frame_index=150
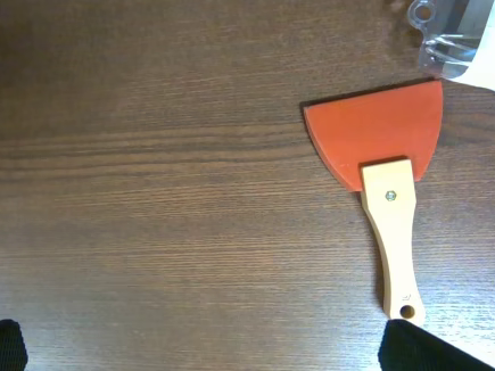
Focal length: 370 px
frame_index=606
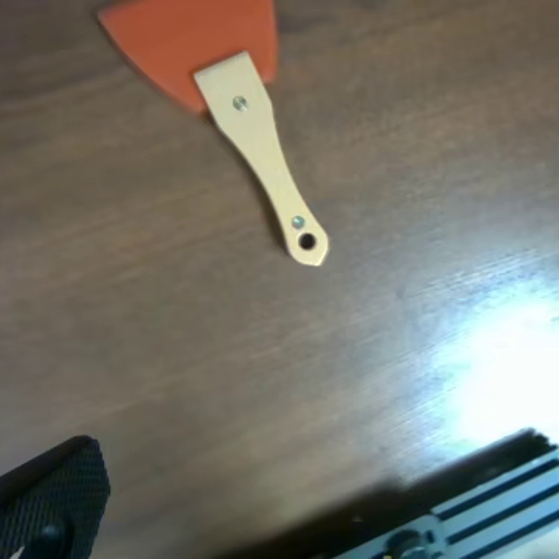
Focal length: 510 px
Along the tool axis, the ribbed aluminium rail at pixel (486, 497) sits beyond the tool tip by 182 millimetres.
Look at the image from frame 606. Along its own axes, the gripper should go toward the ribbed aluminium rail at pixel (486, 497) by 99 millimetres right and 212 millimetres down.
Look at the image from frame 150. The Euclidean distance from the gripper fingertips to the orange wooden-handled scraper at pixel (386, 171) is 231 millimetres.
